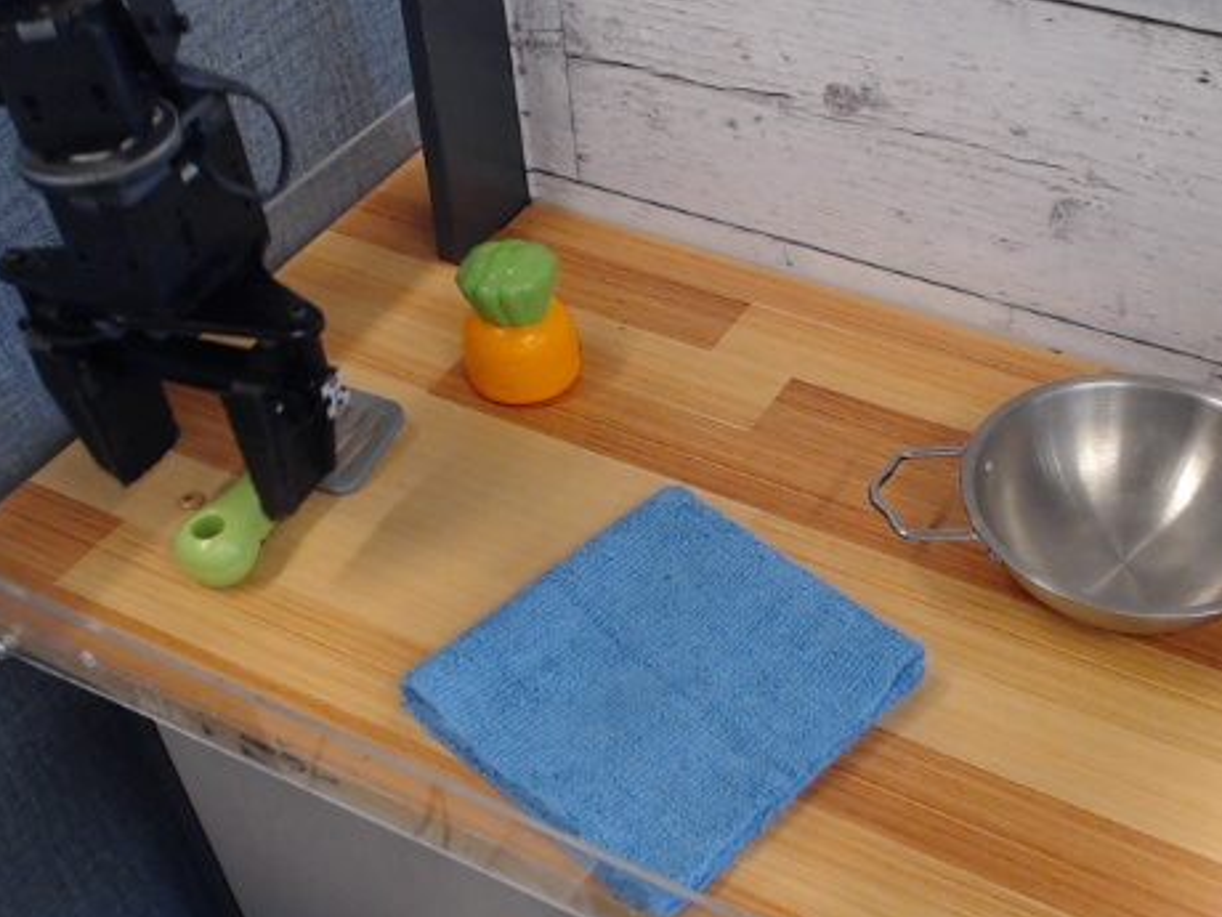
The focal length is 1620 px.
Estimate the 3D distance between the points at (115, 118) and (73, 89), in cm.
1.1
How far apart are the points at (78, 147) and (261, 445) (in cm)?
8.7
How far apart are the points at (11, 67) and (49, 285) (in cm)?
7.5
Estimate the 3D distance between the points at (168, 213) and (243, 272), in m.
0.028
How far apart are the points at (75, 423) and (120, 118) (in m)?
0.110
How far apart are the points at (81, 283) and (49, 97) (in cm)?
5.7
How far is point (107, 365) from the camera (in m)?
0.454
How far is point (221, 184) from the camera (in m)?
0.427
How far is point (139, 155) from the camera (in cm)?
39.2
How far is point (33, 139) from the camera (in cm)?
38.8
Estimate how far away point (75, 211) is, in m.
0.405
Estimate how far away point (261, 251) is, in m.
0.444
